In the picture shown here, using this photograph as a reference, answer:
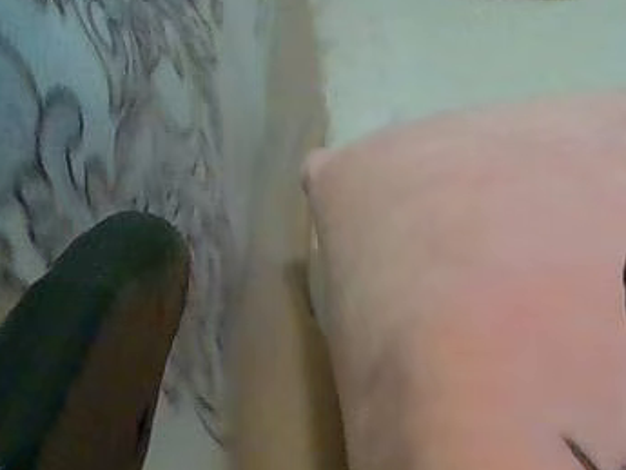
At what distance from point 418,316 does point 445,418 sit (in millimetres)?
43

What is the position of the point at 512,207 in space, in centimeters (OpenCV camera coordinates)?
(7.4, -1.0, 27.2)

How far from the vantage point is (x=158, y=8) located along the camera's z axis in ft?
0.704

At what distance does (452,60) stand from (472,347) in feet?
2.069

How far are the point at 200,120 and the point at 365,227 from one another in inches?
3.53

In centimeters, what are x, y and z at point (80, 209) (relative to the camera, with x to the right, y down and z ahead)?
(-4.0, -0.4, 12.9)

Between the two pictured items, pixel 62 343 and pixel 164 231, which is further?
pixel 164 231

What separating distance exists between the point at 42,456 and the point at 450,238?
214mm

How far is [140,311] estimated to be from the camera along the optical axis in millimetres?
87

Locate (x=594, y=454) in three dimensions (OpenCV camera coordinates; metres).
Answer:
(0.069, 0.054, 0.182)

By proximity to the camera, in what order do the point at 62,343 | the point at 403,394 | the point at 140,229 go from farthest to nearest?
the point at 403,394, the point at 140,229, the point at 62,343

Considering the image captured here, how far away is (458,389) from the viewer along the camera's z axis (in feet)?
0.685

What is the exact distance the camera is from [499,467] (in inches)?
7.26

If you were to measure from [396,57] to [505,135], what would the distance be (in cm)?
51.3

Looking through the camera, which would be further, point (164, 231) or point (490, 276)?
point (490, 276)

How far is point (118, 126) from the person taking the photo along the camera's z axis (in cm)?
15.4

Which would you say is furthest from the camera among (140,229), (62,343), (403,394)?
(403,394)

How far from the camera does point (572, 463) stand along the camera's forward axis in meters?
0.181

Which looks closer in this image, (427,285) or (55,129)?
(55,129)

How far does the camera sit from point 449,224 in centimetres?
27.3

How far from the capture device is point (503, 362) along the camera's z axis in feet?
0.692

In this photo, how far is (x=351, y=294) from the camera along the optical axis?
28.1 cm

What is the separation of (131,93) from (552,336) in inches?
5.33
